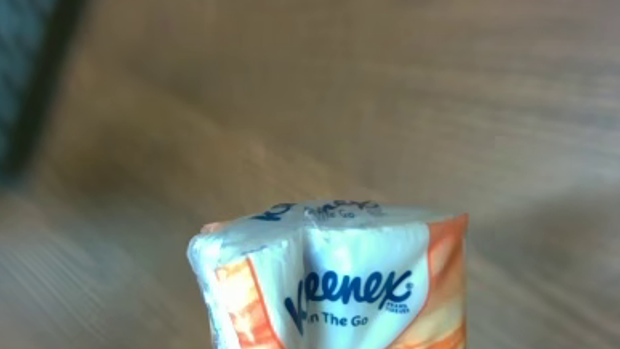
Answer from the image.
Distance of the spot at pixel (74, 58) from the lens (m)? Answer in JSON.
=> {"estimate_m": 0.500}
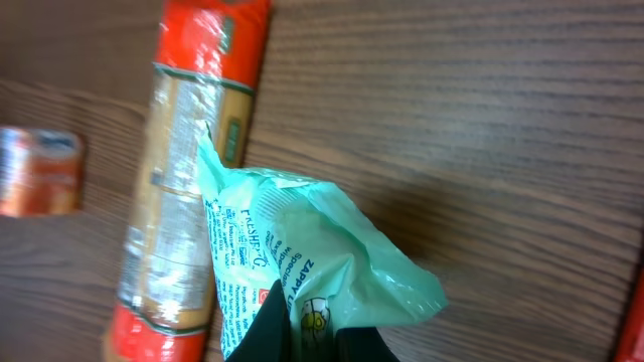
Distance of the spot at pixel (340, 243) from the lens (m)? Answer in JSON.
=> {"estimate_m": 0.082}
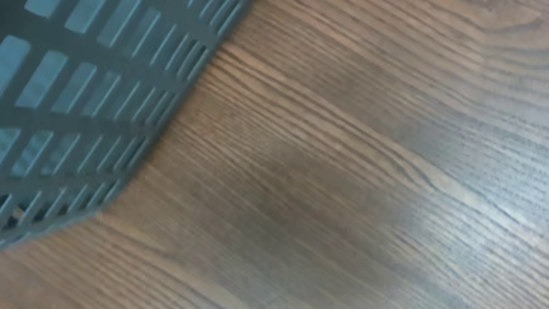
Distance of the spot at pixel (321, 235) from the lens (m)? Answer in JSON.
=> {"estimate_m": 0.358}
